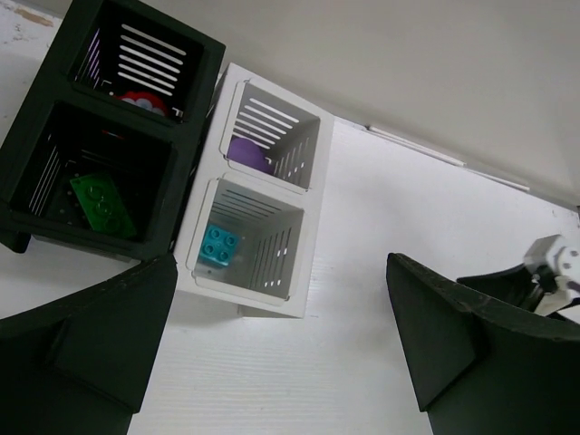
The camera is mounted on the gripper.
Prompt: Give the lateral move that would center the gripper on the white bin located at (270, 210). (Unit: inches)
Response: Looks like 0.5 in to the left.

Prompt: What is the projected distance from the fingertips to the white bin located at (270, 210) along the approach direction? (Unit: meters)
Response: About 0.120 m, forward only.

